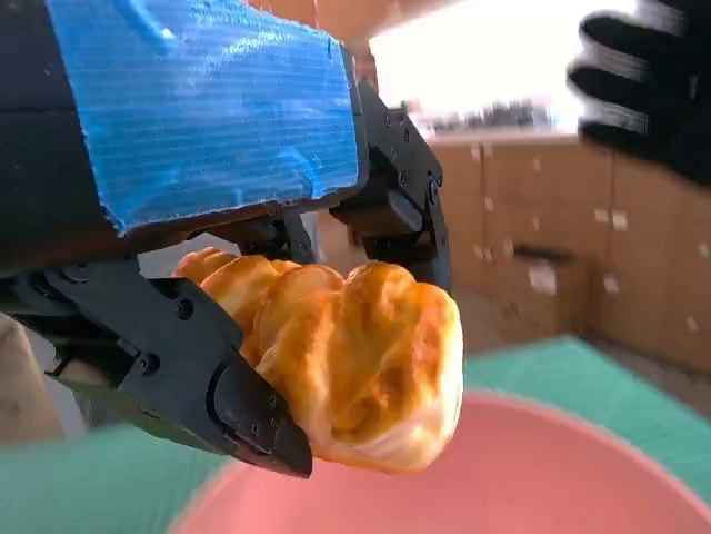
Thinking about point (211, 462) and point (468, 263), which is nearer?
point (211, 462)

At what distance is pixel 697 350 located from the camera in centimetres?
146.6

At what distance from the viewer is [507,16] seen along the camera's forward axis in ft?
6.639

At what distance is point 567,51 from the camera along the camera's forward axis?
1.821 m

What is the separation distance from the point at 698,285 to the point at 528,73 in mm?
1170

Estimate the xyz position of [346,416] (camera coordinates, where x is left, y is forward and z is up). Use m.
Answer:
(0.002, 0.112, -0.038)

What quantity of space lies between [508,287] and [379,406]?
1852 mm

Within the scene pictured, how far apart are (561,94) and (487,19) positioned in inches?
22.61

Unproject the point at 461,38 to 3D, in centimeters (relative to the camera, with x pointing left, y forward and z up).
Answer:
(-56.8, 228.5, 122.0)

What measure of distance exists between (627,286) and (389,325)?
1824 mm

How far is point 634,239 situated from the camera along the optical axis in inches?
61.79

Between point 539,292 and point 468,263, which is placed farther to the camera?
point 468,263

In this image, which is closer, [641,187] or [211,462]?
[211,462]

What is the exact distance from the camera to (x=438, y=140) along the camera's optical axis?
7.928ft

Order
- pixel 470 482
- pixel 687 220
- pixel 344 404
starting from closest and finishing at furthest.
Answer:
pixel 344 404 → pixel 470 482 → pixel 687 220

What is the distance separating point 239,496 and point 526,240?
2008 millimetres

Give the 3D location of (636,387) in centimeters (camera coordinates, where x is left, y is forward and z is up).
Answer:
(-25.0, 38.2, -10.4)

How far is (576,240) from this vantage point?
5.848ft

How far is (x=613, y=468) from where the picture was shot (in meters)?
0.188

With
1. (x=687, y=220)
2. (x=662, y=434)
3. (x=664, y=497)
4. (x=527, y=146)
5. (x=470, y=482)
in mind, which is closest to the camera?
(x=664, y=497)

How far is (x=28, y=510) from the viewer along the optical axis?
31.3 cm

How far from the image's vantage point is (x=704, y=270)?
1.394 m

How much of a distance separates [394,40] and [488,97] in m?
0.883
